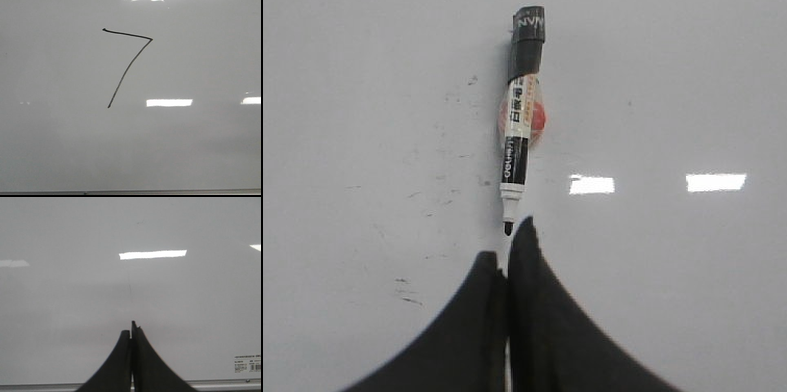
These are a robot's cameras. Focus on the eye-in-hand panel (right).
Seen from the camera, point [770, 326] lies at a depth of 12.1 in.
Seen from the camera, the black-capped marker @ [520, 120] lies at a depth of 11.9 in.
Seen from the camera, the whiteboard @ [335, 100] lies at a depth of 13.1 in.
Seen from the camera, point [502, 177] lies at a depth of 12.0 in.
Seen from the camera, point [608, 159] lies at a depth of 12.8 in.
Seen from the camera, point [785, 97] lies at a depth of 12.7 in.
